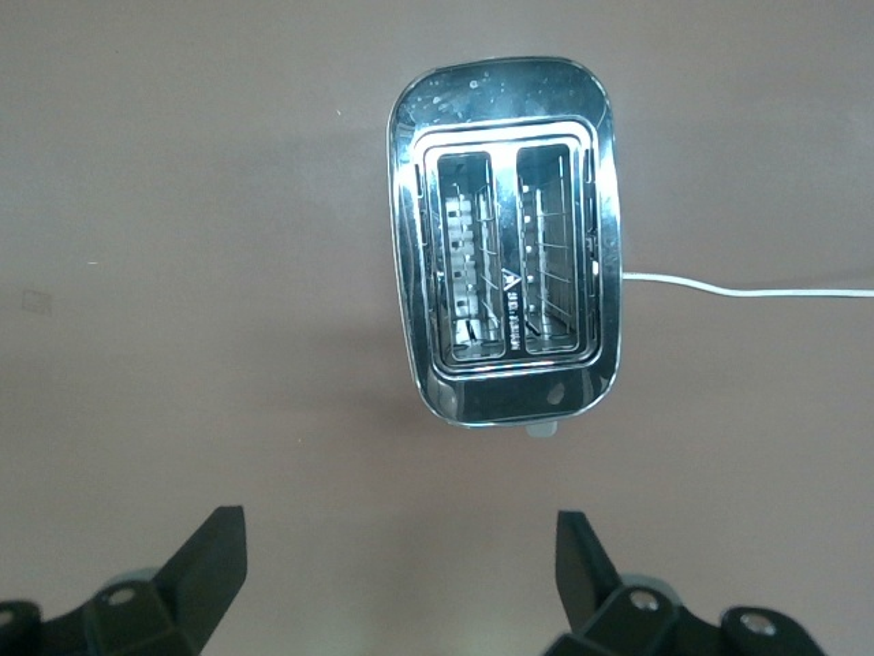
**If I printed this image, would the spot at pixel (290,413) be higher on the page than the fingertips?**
yes

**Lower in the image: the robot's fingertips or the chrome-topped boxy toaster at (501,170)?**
the robot's fingertips

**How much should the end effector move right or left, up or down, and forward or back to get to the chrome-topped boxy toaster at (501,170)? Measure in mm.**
53 millimetres to the right; 143 millimetres up; 203 millimetres forward

